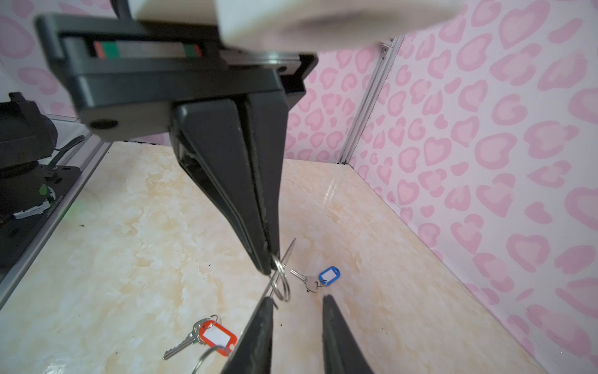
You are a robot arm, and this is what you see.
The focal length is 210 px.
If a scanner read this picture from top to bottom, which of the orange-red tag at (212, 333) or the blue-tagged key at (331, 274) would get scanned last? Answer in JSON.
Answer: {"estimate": "the orange-red tag"}
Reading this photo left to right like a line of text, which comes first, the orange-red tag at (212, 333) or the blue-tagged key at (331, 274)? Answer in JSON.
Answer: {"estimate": "the orange-red tag"}
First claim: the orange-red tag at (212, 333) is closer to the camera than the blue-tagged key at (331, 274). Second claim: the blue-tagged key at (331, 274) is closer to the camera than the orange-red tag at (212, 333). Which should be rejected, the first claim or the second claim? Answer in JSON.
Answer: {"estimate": "the second claim"}
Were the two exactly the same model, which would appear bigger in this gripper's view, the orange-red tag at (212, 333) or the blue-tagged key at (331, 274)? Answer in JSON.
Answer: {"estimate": "the orange-red tag"}
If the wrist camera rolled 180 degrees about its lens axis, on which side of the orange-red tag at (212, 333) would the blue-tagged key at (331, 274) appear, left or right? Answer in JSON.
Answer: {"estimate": "left"}
